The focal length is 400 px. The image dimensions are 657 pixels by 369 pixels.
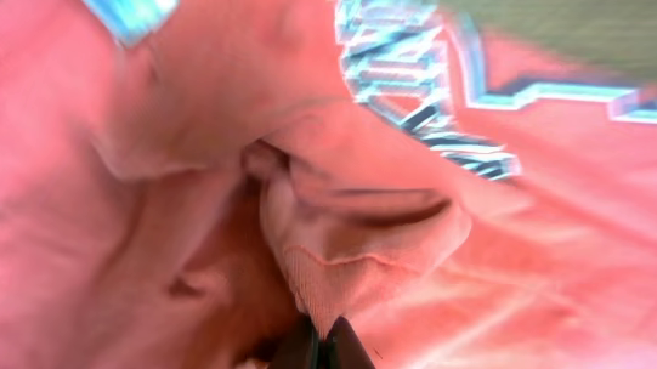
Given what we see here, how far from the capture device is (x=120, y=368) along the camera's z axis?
172 millimetres

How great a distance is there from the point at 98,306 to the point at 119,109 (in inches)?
3.42

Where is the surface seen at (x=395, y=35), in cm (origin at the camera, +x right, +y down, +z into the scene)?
(3.2, -7.1, 18.9)

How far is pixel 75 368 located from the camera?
17.2 centimetres

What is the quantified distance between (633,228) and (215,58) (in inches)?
9.46

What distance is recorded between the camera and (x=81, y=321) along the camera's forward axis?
172 mm

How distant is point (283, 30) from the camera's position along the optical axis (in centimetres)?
17.6

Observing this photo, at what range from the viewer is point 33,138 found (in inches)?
6.38

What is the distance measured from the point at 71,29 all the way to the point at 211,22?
56mm

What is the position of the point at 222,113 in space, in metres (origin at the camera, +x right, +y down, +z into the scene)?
(-0.046, -0.031, 0.173)

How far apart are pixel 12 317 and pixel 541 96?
0.273m

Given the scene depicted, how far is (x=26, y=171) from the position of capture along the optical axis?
0.163 metres

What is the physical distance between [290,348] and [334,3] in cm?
15.8

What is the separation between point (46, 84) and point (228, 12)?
0.080 metres

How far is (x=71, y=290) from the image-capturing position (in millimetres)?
171

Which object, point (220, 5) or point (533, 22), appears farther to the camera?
point (533, 22)

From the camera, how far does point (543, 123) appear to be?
20.7 centimetres

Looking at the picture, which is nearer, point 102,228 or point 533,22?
point 102,228

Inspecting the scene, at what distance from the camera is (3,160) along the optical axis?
0.528 ft

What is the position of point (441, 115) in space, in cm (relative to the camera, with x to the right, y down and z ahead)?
(5.6, -3.4, 19.8)

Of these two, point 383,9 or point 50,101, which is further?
point 383,9
